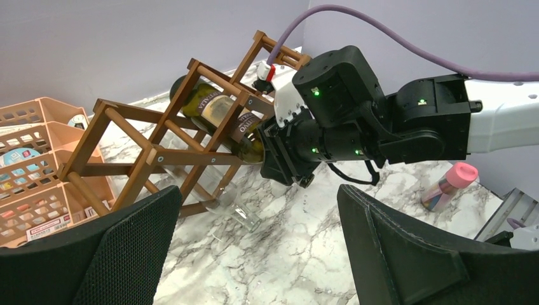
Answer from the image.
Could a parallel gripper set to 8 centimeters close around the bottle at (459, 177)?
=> Yep
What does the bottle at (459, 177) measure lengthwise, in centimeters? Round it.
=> 13
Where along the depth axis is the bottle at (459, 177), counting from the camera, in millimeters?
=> 497
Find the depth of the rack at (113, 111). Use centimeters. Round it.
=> 36
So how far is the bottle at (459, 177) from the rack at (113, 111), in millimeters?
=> 574
